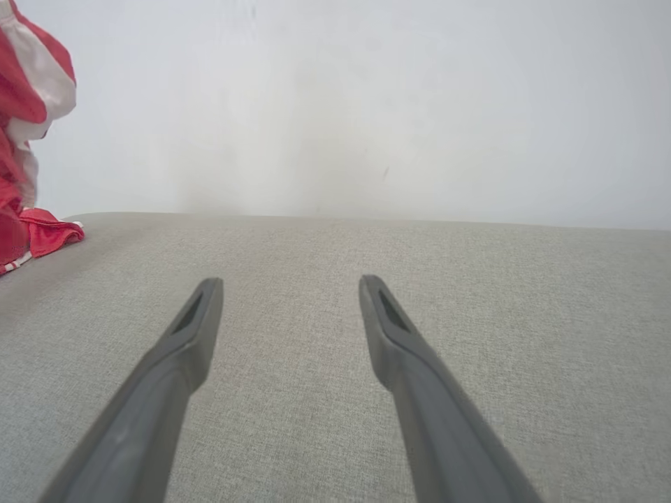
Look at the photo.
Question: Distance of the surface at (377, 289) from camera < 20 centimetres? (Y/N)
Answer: Y

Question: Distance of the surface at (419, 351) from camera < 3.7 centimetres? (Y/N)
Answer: N

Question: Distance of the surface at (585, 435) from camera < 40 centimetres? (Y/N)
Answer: Y

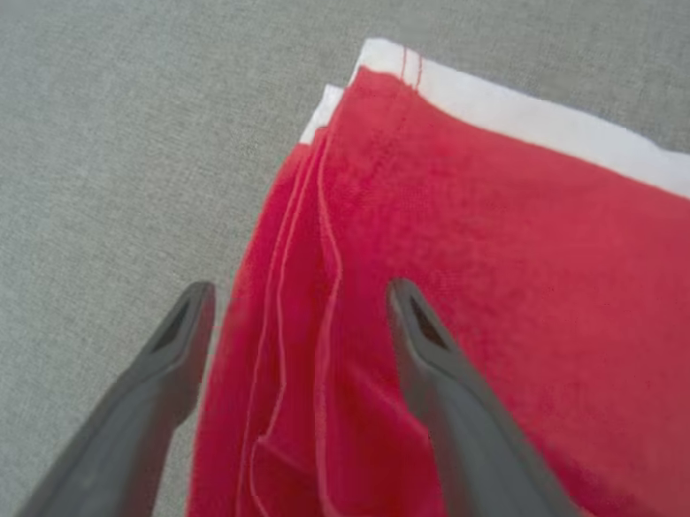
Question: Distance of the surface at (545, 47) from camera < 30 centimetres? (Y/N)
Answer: Y

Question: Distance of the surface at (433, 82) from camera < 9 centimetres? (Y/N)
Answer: N

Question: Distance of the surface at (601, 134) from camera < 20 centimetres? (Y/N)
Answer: Y

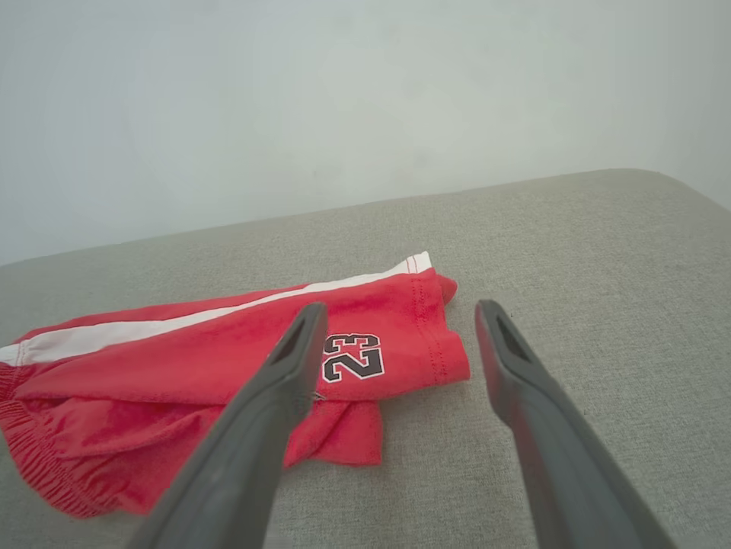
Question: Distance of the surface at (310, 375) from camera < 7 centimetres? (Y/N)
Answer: N

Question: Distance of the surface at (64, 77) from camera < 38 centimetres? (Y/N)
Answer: N

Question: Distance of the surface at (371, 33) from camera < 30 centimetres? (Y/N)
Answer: N

